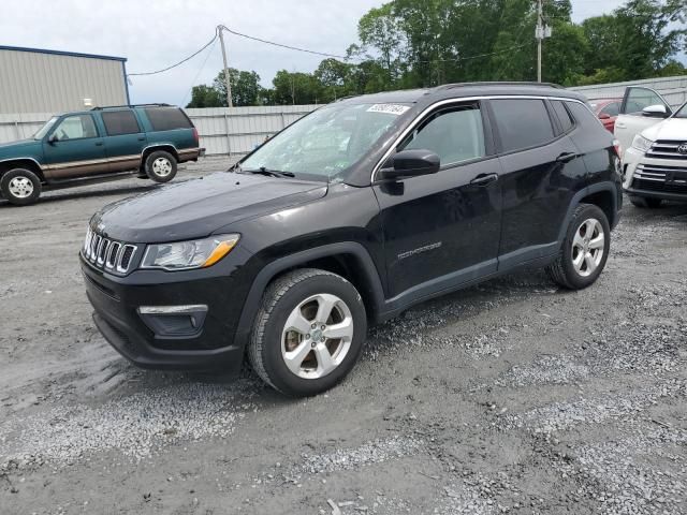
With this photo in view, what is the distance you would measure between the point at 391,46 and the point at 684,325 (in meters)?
73.7

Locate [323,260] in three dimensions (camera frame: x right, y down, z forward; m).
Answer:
(-0.12, 0.02, 3.29)

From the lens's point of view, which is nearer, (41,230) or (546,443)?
(546,443)

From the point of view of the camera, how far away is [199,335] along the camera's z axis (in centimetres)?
285

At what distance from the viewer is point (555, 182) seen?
432 centimetres

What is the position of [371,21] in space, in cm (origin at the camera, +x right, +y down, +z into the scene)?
(378, -3128, 7256)

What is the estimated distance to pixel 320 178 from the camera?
342cm

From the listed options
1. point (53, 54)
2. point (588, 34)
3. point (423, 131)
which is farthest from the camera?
point (588, 34)

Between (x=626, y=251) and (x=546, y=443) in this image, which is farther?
(x=626, y=251)

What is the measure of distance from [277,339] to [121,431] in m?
0.97

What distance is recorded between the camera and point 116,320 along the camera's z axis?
3008 millimetres

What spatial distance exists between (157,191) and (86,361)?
1.29m

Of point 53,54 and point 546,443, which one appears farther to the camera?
point 53,54

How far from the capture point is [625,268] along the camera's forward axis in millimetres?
5418

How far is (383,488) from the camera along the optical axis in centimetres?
244

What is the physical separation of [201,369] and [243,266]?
0.59 m

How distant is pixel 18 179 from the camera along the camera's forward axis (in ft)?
36.7

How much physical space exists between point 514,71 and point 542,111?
59304mm

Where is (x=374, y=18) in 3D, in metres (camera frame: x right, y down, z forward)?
(4.06, -31.71, 72.56)

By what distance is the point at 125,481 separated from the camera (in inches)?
100

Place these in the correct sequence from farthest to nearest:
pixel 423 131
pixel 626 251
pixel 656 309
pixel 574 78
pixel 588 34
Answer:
1. pixel 588 34
2. pixel 574 78
3. pixel 626 251
4. pixel 656 309
5. pixel 423 131

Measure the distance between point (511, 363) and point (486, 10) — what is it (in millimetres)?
72009

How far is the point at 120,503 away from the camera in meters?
2.40
